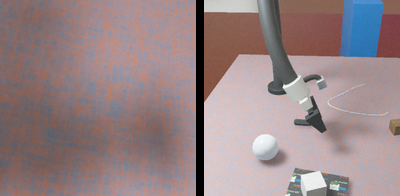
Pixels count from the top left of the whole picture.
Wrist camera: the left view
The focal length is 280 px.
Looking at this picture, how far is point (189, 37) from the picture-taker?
0.212 meters

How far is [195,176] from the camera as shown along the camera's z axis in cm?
16.8

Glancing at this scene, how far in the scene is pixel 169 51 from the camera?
0.203 metres

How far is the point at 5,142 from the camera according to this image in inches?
6.09

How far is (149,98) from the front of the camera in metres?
0.183

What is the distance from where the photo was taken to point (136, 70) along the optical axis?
0.190 meters
